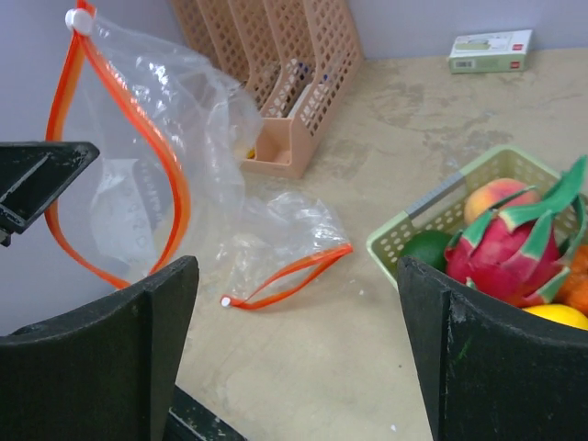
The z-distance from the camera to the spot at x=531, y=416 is 6.7 centimeters.
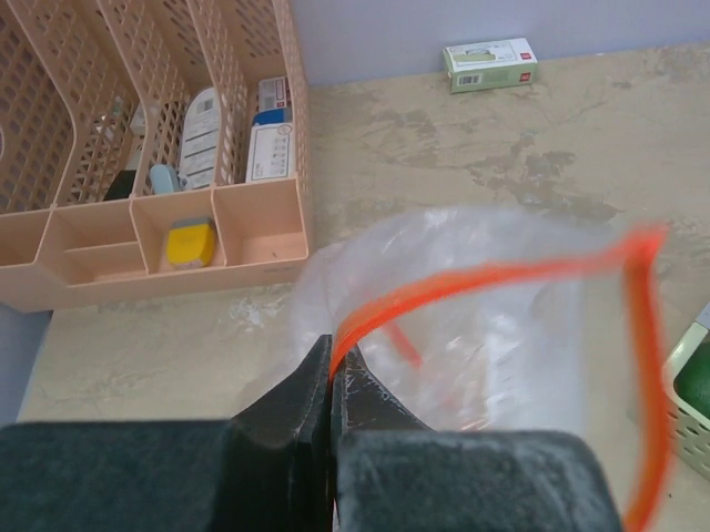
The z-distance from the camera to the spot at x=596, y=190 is 48.1 centimeters.
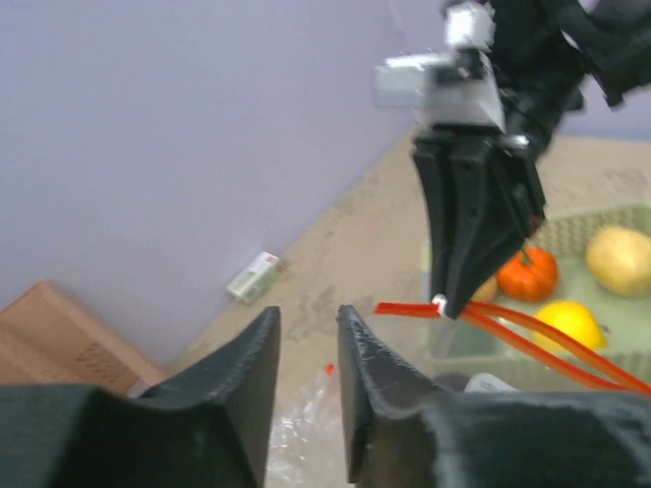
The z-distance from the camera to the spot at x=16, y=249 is 56.6 centimeters.
